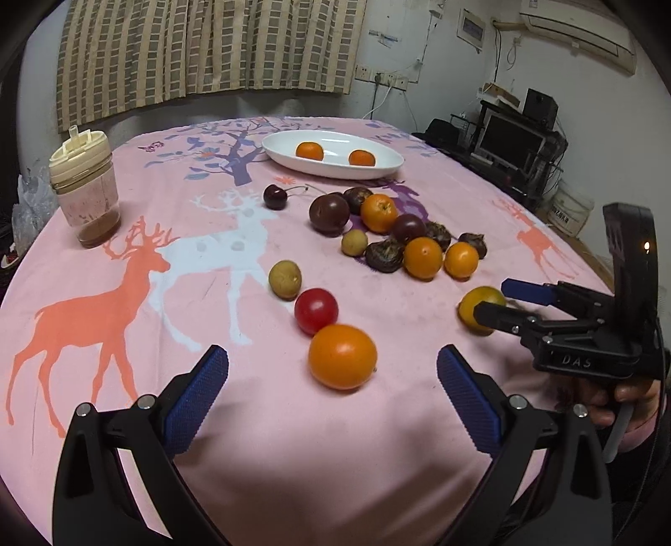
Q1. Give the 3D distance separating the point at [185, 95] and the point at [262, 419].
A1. 109 centimetres

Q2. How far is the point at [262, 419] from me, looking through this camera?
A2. 12 centimetres

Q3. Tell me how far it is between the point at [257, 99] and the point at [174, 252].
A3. 110 centimetres

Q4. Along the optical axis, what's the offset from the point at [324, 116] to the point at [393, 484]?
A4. -103 centimetres

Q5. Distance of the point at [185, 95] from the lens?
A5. 69 centimetres

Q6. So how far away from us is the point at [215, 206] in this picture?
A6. 27 centimetres

